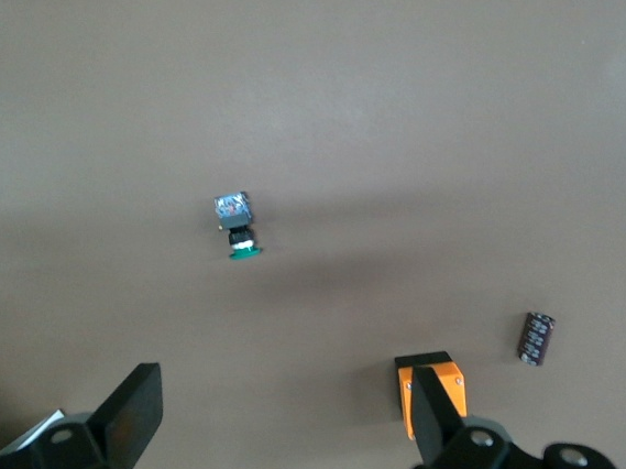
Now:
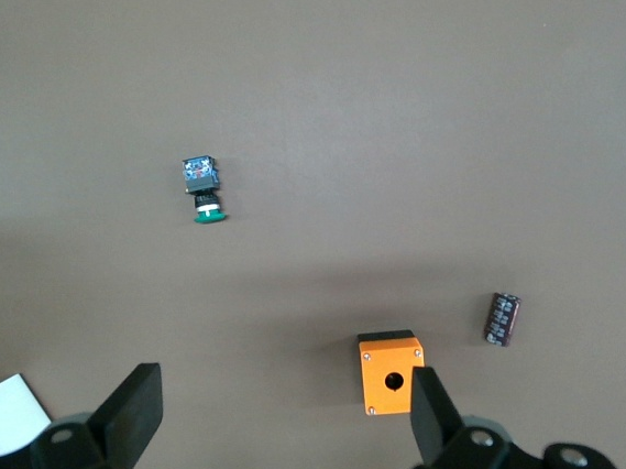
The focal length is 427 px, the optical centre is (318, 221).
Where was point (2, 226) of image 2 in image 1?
[29, 266]
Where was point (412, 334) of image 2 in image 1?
[448, 356]
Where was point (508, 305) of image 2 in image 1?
[543, 327]
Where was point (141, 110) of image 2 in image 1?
[166, 144]
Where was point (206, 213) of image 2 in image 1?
[241, 249]
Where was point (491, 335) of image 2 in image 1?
[525, 355]
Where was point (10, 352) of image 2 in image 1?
[48, 389]
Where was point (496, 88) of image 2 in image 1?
[533, 110]
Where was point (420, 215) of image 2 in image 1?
[455, 240]
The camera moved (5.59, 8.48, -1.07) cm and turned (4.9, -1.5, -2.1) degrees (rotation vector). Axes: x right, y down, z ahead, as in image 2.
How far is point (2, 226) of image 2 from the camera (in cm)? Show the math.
Match in image 1: (29, 266)
Lens distortion: small
Without the rotation = (29, 266) rotated by (-4.9, 1.5, 2.1) degrees = (40, 292)
Parallax in y = 292 - 226 = 66 px
Pixels from centre = 292 - 221 = 71 px
Depth = (focal length · move down - pixels from centre · move ahead) / parallax = (427 · 8.48 - 71 · (-1.07)) / 66 = (3620.96 - (-75.97)) / 66 = 3696.93 / 66 = 56.0 cm
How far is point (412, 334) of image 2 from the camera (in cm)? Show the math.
Match in image 1: (448, 356)
Lens distortion: small
Without the rotation = (448, 356) rotated by (-4.9, 1.5, 2.1) degrees = (459, 404)
Parallax in y = 404 - 334 = 70 px
Pixels from centre = 404 - 221 = 183 px
Depth = (focal length · move down - pixels from centre · move ahead) / parallax = (427 · 8.48 - 183 · (-1.07)) / 70 = (3620.96 - (-195.81)) / 70 = 3816.77 / 70 = 54.5 cm
